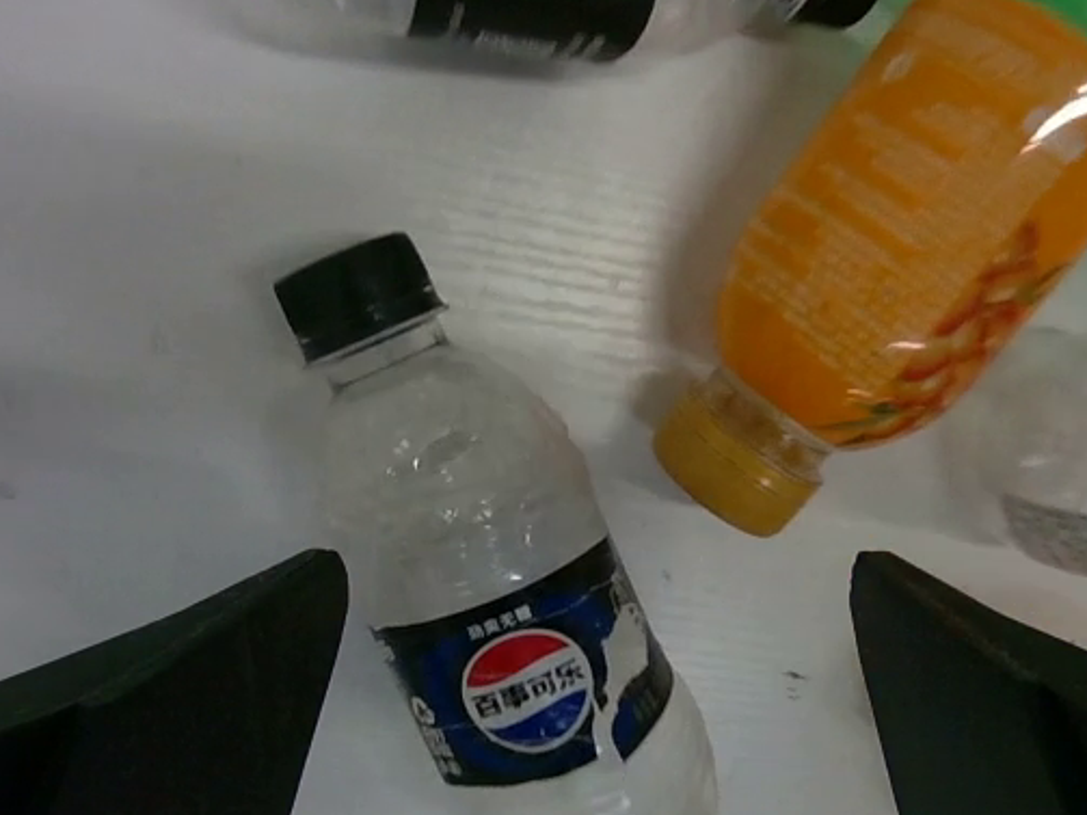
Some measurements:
If an object sitting exactly at the photo's centre swapped places with the yellow cap at (712, 448), which way would the yellow cap at (712, 448) move, right or left? left
If a flashlight at the orange bottle at (990, 141) were aimed straight at the labelled bottle at (558, 718), which way across the photo would its beam point, right or left? left
Measured horizontally, which is nearer the left border of the photo: the labelled bottle at (558, 718) or the orange bottle at (990, 141)? the labelled bottle
If you moved each item into the custom-cut foam slot meant for the other, which would refuse to go in, the labelled bottle at (558, 718) or the yellow cap at (712, 448)? the labelled bottle
If the labelled bottle at (558, 718) were set centered on the yellow cap at (712, 448), would some of the yellow cap at (712, 448) still show around it when seen from above? no
If y counts upward from the bottom of the image, does max(y of the labelled bottle at (558, 718), y of the orange bottle at (990, 141)) equal the y of the labelled bottle at (558, 718)? no
